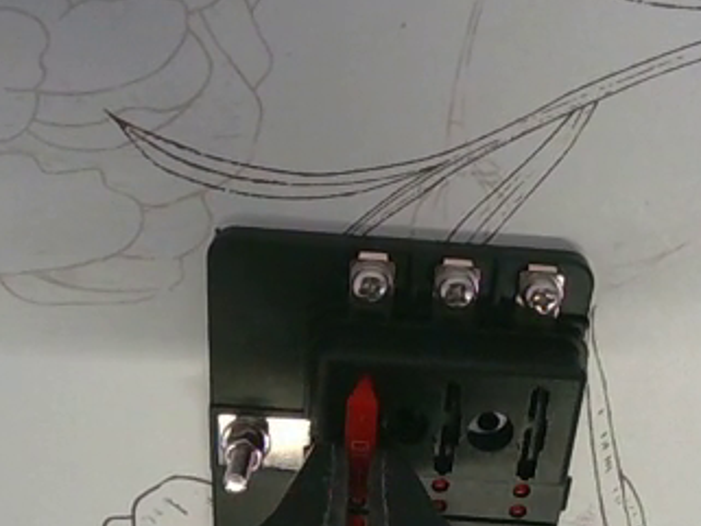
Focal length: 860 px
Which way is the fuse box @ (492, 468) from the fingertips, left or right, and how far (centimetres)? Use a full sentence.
The left-right offset of the fuse box @ (492, 468) with respect to the end effector is 2.8 cm to the right.
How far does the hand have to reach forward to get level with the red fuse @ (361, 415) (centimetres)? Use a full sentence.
Looking down the gripper's axis, the fingertips are behind the red fuse @ (361, 415) by 0.6 cm.
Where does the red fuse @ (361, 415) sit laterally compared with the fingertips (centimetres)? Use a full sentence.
To be in line with the red fuse @ (361, 415), the fingertips should slide 0.4 cm to the right.
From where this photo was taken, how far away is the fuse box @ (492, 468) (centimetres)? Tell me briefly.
The depth at the fuse box @ (492, 468) is 15.7 cm.
